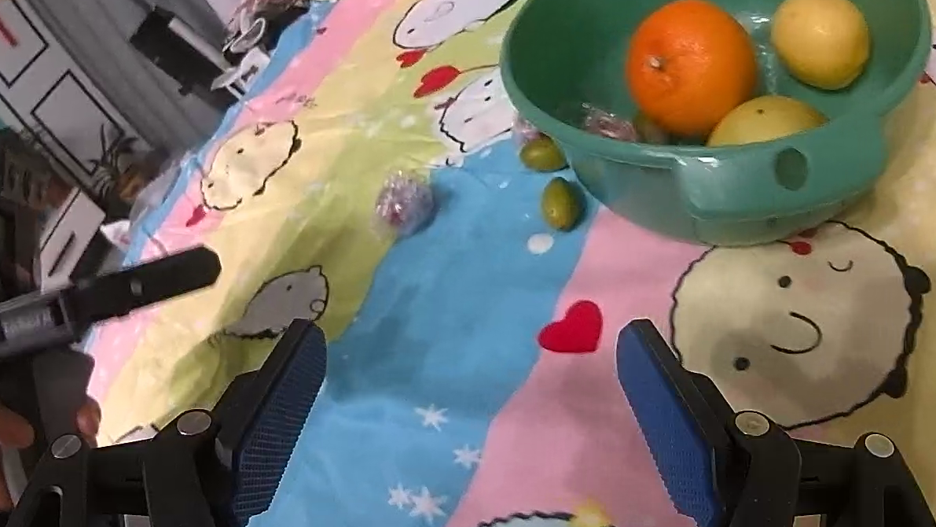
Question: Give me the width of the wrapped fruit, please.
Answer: 3.6cm.

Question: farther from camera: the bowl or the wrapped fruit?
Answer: The wrapped fruit.

